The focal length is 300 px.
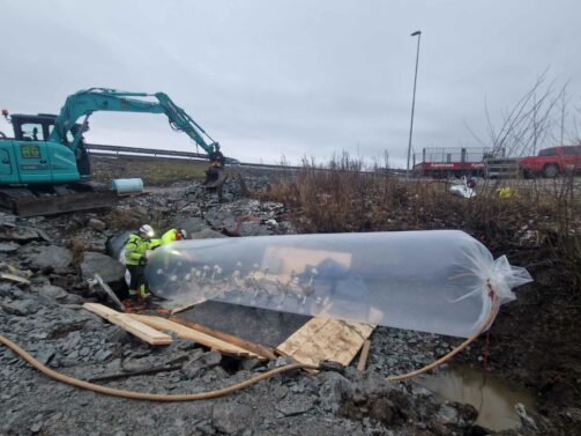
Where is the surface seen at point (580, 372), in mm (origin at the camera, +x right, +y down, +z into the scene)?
(2529, 1353, 2562)

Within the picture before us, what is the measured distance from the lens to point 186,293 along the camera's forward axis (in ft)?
14.6

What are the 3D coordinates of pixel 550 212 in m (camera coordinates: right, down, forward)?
(3.74, -0.08, 4.26)

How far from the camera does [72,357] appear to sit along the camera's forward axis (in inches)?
94.0

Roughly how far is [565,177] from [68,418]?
16.3 ft

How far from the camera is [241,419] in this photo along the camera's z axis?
1773mm

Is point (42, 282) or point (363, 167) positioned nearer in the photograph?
point (42, 282)

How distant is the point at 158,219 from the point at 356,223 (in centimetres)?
482

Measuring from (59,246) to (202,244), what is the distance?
264 cm

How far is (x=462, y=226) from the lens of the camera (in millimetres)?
5031

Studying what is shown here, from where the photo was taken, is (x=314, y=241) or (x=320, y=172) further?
(x=320, y=172)

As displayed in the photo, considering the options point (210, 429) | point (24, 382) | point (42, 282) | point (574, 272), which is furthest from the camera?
point (42, 282)

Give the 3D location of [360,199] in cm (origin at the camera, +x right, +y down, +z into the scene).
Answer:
(156, -40, 666)

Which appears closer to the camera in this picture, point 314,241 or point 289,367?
point 289,367

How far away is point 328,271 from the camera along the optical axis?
3.71 m

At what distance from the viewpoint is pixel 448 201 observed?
18.6 feet

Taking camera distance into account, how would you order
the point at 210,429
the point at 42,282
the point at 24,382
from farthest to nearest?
the point at 42,282 → the point at 24,382 → the point at 210,429

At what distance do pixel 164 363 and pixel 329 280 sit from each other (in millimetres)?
2018

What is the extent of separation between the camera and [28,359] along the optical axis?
7.24 feet

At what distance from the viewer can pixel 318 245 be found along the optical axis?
390 centimetres

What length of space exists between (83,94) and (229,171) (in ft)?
15.9

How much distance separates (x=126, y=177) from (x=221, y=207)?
21.8 ft

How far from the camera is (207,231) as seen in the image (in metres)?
5.98
